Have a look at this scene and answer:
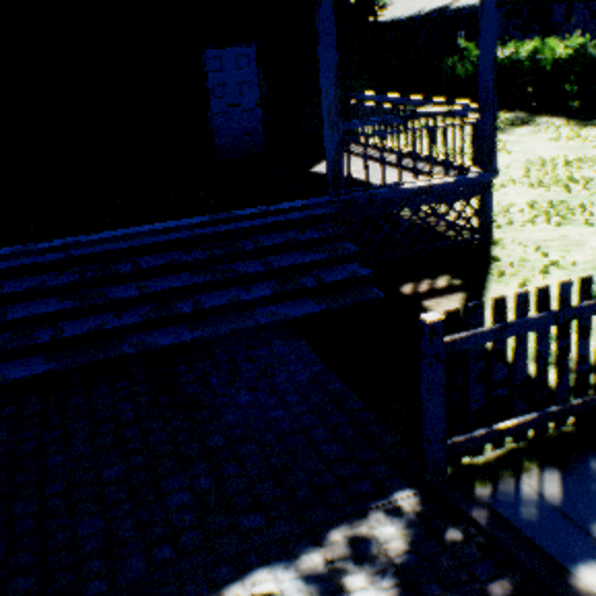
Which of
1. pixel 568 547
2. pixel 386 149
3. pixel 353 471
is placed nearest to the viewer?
pixel 568 547

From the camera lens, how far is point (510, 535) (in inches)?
169

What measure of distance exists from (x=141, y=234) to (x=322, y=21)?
354 cm

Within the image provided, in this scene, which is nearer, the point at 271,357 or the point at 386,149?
the point at 271,357

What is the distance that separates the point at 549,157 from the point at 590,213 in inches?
217

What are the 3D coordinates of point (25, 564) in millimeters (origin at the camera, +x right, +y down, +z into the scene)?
(-1773, 1698, 4553)

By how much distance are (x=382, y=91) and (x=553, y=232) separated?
24.3 metres

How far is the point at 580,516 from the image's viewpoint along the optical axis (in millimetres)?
4384

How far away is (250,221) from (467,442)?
447 centimetres

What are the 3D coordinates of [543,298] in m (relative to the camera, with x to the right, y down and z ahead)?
(1.79, -0.02, 4.82)

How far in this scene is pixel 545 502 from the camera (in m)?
4.54

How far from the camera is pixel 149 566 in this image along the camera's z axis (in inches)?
175

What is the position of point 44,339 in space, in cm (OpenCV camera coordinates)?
(-264, 39, 700)

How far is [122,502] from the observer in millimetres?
5046

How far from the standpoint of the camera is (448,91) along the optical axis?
31.9 metres

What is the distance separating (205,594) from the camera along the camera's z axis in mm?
4173

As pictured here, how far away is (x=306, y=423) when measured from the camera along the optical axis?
5.80m

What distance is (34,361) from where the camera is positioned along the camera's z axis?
22.9 ft

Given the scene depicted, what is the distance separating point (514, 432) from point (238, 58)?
9998 mm

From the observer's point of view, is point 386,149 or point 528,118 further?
point 528,118

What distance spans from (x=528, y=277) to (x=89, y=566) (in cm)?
609

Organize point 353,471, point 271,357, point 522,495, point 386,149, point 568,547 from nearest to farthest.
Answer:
point 568,547 < point 522,495 < point 353,471 < point 271,357 < point 386,149

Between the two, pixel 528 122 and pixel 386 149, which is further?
pixel 528 122
